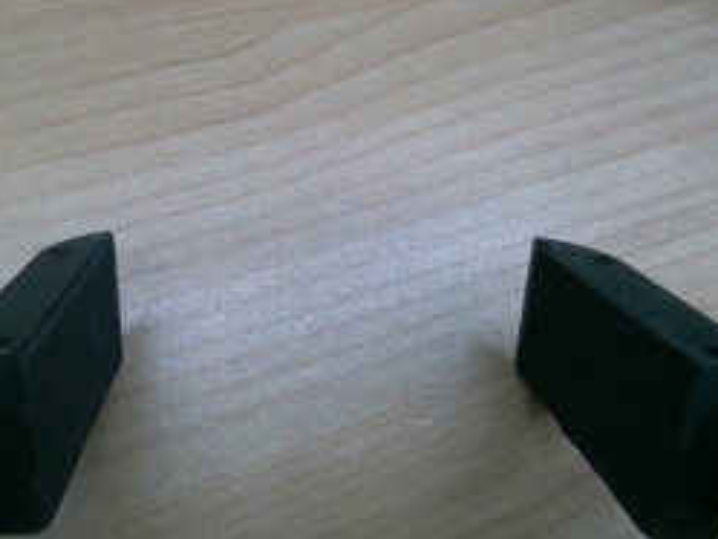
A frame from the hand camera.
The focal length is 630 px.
shallower of point (656, 269) and point (563, 335) = Point (563, 335).
shallower of point (82, 266) and point (442, 390) = Point (82, 266).
shallower of point (243, 318) and point (70, 36) = Point (243, 318).
point (494, 361) distance from viewpoint = 115 mm.
real distance point (82, 266) to point (442, 390) = 64 mm.
